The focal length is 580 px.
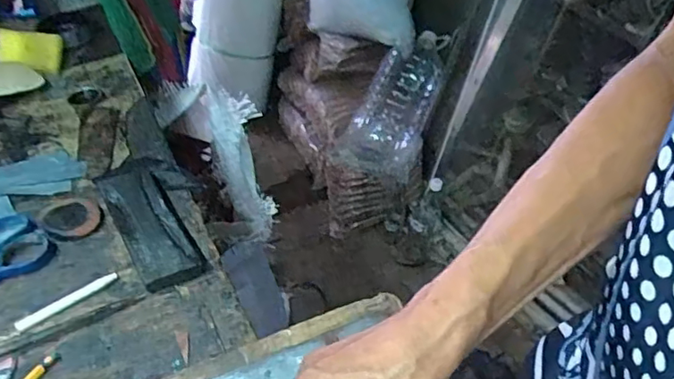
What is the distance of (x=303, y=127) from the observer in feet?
6.398

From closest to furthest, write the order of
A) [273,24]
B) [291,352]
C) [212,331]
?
[291,352] → [212,331] → [273,24]

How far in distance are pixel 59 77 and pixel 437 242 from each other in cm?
120.1

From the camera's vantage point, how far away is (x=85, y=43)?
0.833 metres

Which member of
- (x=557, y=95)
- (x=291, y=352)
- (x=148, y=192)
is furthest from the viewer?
(x=557, y=95)

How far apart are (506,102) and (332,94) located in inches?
21.34

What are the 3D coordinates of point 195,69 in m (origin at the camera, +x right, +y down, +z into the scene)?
(-0.541, -0.459, 2.212)

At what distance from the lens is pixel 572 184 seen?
0.348 m

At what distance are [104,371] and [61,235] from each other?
0.511 feet

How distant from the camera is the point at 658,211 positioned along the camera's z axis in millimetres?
263

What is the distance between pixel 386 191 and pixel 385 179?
1.50 inches

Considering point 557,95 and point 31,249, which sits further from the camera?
point 557,95

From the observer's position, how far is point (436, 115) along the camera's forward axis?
1.731m

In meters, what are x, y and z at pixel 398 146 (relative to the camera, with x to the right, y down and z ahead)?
(0.180, -0.127, 1.701)

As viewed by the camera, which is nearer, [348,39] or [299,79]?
[348,39]

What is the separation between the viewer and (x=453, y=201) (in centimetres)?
169.4

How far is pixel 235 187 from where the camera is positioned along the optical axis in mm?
937

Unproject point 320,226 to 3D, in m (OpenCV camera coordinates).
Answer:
(-0.049, 0.110, 1.722)

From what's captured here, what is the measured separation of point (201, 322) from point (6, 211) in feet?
0.794

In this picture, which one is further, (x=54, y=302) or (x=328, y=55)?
(x=328, y=55)

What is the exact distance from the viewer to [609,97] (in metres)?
0.363

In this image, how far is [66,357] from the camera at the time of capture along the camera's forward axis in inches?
17.92

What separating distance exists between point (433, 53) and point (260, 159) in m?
0.697
